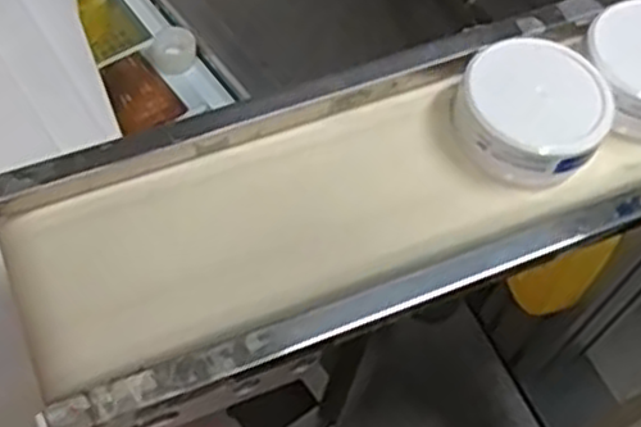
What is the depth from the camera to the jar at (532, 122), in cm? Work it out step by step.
Edge pixels: (451, 113), (615, 113)
Real span parallel to the image plane ~ 8.8 cm
Span in the image = 615 - 451 = 164 px
Focal length ~ 880 px
Distance from the camera = focal length * real span / span in the image = 880 * 8.8 / 164 = 47.2 cm
